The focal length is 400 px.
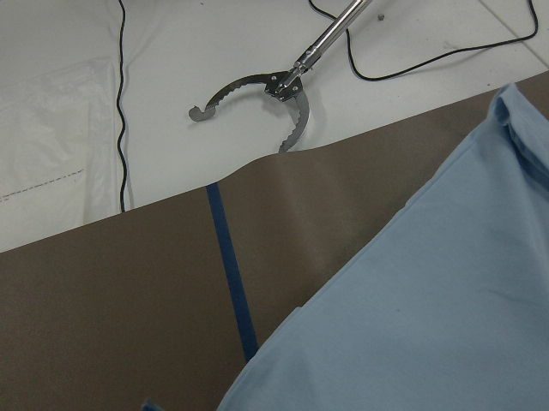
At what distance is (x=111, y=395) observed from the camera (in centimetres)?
25.8

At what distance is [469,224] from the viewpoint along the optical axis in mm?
279

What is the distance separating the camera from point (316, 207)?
11.97 inches

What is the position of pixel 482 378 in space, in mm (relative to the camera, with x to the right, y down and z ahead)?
(120, 98, 229)

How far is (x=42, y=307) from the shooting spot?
29.7 cm

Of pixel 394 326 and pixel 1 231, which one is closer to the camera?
pixel 394 326

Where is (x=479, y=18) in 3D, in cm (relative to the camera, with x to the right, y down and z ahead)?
(27.8, -25.7, 53.8)

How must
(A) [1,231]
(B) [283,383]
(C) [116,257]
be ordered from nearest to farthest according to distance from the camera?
(B) [283,383] < (C) [116,257] < (A) [1,231]

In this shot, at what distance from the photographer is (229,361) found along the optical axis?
257mm

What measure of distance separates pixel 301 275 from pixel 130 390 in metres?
0.134

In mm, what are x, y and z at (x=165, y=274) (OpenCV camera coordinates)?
(-81, 49, 296)

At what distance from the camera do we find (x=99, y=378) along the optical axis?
26.5 cm

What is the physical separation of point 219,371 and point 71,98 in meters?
0.502

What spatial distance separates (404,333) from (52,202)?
1.431 feet

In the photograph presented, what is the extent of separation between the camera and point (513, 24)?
52.2cm

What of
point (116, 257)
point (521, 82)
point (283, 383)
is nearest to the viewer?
point (283, 383)

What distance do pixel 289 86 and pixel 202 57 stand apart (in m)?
0.172

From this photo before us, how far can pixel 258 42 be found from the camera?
58.9 cm

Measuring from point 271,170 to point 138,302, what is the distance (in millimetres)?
142

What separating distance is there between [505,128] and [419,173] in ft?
0.229

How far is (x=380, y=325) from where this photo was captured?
252 mm

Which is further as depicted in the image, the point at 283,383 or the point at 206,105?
the point at 206,105

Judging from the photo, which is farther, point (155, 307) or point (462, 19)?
point (462, 19)
